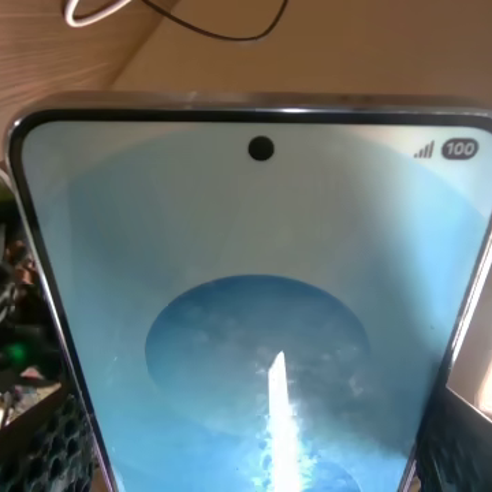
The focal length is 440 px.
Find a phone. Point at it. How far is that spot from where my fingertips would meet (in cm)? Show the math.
Where the fingertips would meet: at (251, 404), depth ≈ 9.5 cm
Phone: at (265, 227), depth ≈ 6.6 cm
Ahead = object depth − fingertip depth = 6.6 − 9.5 = -2.9 cm
Right of the fingertips ≈ 0.2 cm
Down from the fingertips ≈ -3.7 cm
Distance = √(ahead² + right² + down²) = √((-2.9)² + 0.2² + (-3.7)²) = 4.7 cm
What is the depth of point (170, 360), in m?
0.08
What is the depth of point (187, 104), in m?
0.06
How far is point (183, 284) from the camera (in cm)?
7.1
